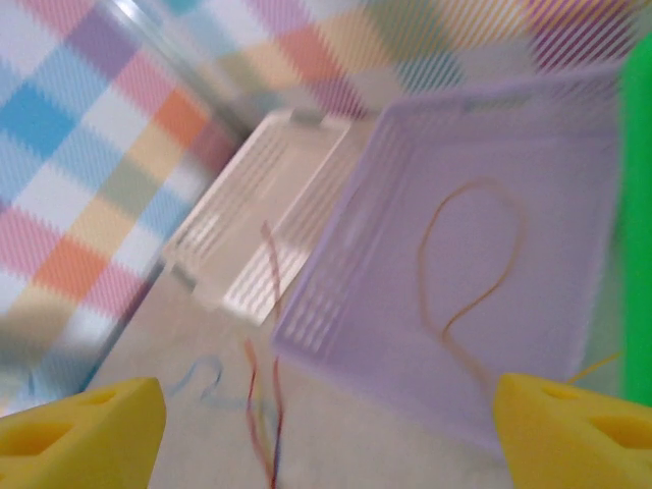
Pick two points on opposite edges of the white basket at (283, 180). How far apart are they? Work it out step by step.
Real size ≈ 29.6 cm
Edge pixels: (201, 302), (332, 118)
Size in the image = √((332 - 201)² + (302 - 118)²) = 226 px
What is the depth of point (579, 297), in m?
0.333
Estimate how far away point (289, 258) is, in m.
0.518
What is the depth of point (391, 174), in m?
0.506
